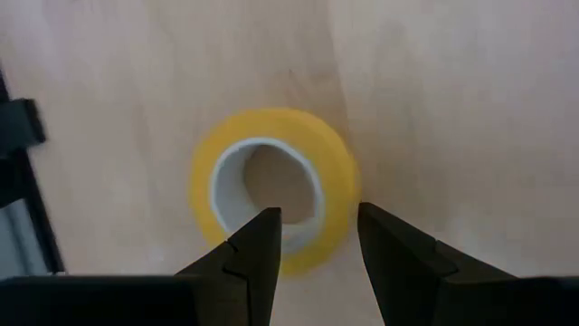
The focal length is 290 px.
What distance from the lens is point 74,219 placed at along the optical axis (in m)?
0.181

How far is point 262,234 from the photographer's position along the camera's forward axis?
77mm

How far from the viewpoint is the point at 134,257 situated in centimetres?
17.1

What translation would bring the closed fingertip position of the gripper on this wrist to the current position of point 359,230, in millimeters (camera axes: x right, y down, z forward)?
(14, 5, -6)

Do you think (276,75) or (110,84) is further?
(110,84)

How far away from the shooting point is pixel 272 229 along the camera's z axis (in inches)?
3.23

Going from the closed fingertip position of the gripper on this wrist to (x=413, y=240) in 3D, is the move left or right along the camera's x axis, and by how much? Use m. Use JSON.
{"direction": "right", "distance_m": 0.021}

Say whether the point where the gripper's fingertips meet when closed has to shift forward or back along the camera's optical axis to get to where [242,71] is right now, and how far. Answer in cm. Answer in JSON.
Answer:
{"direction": "forward", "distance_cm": 2.1}

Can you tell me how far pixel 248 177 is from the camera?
0.446ft

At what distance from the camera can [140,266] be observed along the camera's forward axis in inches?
6.72

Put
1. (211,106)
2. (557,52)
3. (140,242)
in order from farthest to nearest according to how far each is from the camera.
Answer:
(140,242) > (211,106) > (557,52)

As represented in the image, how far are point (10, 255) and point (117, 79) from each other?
152mm

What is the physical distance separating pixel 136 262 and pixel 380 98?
0.162 metres

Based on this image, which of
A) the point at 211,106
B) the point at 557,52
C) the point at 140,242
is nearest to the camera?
the point at 557,52

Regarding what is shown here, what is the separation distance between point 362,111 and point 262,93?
44 mm

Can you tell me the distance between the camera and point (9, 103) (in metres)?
0.171

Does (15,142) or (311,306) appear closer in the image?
(311,306)

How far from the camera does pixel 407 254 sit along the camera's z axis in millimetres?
69

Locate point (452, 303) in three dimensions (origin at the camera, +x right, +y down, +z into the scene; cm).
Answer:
(3.0, 2.6, 5.3)

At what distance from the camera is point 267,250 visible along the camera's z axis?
0.074m

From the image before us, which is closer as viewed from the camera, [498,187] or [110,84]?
[498,187]

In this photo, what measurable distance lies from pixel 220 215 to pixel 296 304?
0.206ft

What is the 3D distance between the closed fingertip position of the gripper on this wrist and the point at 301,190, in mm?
22

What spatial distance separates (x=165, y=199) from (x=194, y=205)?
1.73 inches

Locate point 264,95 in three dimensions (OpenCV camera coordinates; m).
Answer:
(-0.011, -0.030, 0.129)

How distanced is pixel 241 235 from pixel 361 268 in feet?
0.246

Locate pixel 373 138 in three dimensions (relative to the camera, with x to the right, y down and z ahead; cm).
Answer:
(3.4, -1.1, 11.9)
